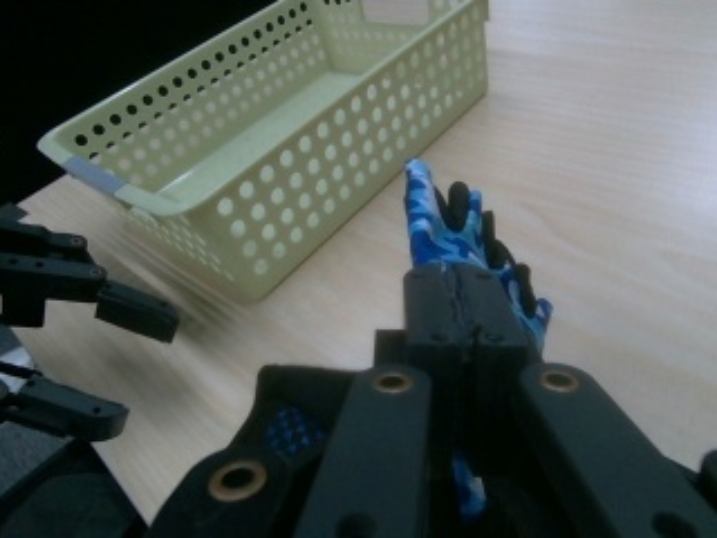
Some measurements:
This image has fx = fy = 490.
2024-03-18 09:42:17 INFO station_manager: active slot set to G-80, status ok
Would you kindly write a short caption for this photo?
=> Robot gripper near a basket on a table
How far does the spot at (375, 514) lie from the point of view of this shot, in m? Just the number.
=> 0.047
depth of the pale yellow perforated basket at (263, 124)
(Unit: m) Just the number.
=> 0.473
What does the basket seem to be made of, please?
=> It seems to be made of plastic.
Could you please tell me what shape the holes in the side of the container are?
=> The holes are round.
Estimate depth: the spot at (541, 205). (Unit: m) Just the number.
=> 0.294
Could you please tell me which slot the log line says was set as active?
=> G-80
